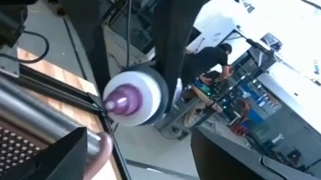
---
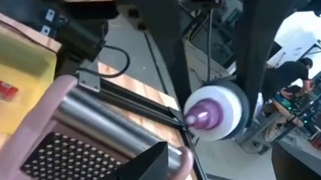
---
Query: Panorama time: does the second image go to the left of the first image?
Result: Yes.
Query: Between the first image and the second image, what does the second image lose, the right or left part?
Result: Right.
